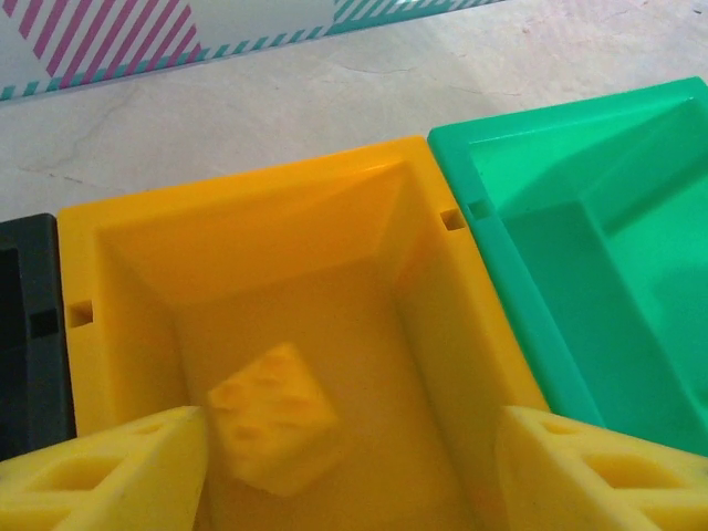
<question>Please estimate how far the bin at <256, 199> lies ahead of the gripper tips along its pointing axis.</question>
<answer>Close to 6.7 centimetres.</answer>
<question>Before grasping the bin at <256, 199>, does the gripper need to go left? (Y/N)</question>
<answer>Y.</answer>
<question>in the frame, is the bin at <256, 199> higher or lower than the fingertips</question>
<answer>In the frame, the bin at <256, 199> appears higher than the fingertips.</answer>
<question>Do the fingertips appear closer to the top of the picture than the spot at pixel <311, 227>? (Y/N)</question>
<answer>N.</answer>
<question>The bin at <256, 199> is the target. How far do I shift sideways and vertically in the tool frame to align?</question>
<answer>It's 3.0 centimetres to the left and 3.1 centimetres up.</answer>
